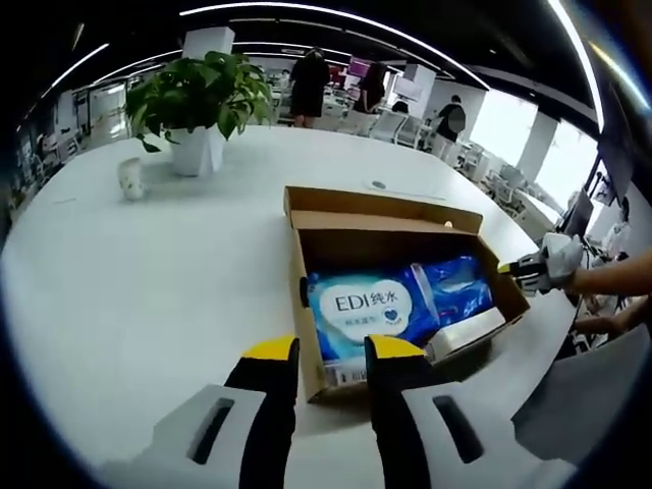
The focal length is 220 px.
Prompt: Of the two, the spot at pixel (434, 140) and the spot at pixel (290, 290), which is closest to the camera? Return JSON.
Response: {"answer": "spot at pixel (290, 290)"}

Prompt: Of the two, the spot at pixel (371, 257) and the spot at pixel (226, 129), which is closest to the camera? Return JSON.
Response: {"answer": "spot at pixel (371, 257)"}

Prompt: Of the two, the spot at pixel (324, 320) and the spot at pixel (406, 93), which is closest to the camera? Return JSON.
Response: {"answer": "spot at pixel (324, 320)"}

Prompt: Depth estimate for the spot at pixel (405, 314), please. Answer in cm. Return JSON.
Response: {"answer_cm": 22.7}

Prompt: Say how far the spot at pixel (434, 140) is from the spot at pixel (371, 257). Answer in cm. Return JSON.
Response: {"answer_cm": 391.6}

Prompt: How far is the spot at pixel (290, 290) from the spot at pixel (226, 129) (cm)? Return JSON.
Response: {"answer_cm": 30.6}

